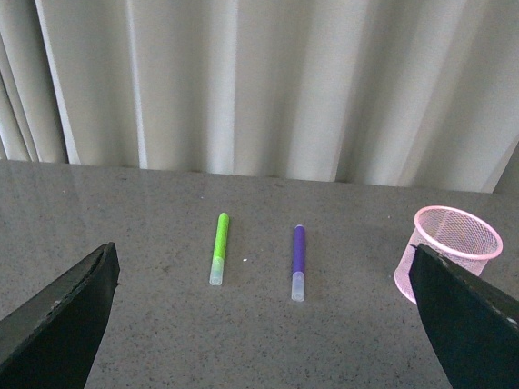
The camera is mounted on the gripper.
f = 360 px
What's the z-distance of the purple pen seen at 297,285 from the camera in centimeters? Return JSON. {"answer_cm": 44.5}
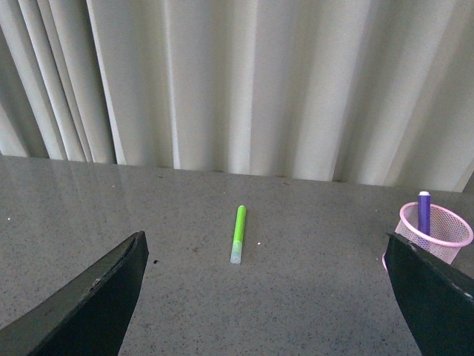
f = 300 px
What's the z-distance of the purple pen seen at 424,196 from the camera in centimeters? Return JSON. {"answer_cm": 42.9}
